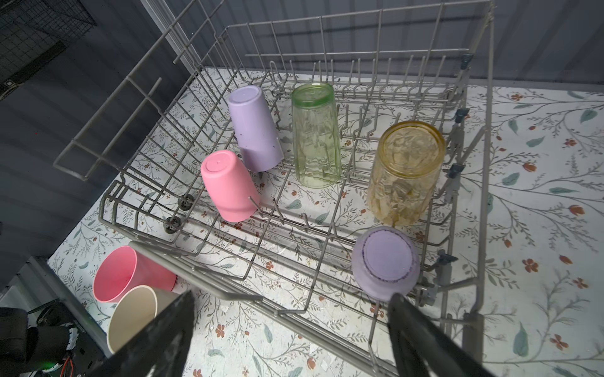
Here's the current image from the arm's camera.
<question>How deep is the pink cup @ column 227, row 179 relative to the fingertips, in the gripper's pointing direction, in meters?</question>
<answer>0.220 m</answer>
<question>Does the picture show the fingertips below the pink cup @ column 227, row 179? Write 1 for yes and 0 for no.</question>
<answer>1</answer>
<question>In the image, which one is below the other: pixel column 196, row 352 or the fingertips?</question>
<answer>Pixel column 196, row 352</answer>
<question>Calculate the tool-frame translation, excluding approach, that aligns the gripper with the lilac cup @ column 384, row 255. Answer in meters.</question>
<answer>Right: 0.085 m / down: 0.055 m</answer>
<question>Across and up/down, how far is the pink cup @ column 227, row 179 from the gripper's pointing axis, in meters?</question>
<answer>Left: 0.099 m / down: 0.045 m</answer>
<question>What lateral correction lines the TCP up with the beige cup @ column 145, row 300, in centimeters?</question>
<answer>Left: 22.8 cm</answer>
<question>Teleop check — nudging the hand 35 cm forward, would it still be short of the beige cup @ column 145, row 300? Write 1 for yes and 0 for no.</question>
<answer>0</answer>
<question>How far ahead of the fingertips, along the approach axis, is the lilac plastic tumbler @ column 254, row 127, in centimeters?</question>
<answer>28.8 cm</answer>
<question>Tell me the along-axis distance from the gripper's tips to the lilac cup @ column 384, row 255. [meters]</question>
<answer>0.087 m</answer>
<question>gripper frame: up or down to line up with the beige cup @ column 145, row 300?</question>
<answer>Down</answer>
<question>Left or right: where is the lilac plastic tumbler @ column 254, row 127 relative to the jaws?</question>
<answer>Left</answer>
